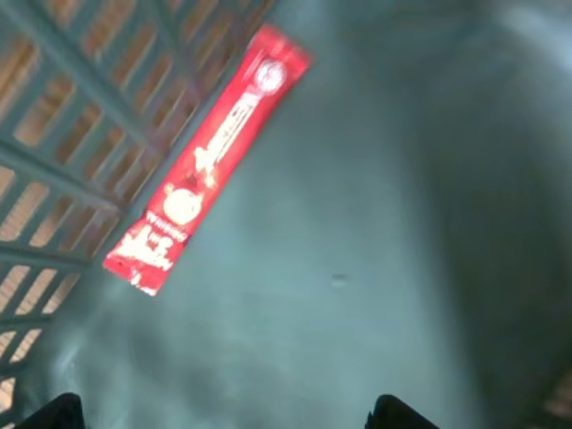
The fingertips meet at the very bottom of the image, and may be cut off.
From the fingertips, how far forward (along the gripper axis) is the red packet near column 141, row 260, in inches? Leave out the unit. 6.1
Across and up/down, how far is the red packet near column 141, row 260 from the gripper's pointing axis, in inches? left 1.7 and down 1.6
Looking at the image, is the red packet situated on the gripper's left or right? left
